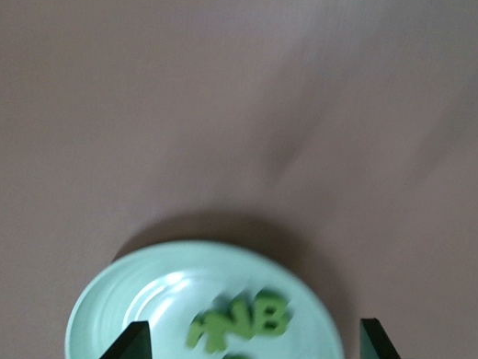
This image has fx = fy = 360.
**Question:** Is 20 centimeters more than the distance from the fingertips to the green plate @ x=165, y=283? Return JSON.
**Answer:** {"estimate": true}

